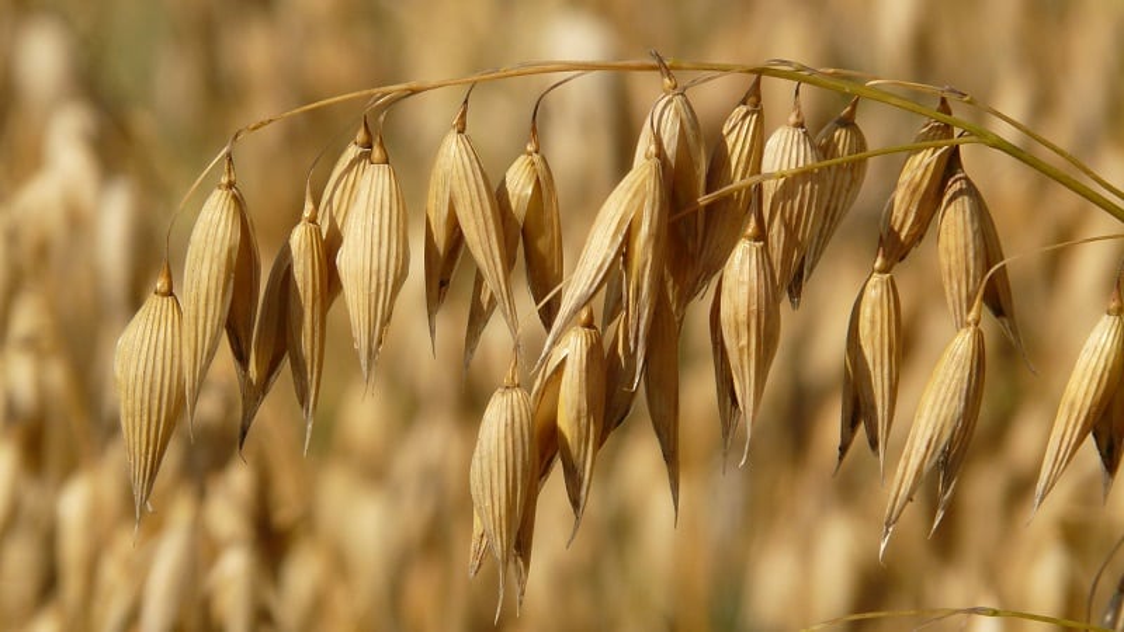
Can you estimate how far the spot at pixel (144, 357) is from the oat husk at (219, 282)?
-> 10 millimeters
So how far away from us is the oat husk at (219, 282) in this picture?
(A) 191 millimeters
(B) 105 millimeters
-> (A) 191 millimeters
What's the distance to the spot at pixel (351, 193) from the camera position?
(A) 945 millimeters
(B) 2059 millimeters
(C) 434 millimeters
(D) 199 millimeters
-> (D) 199 millimeters
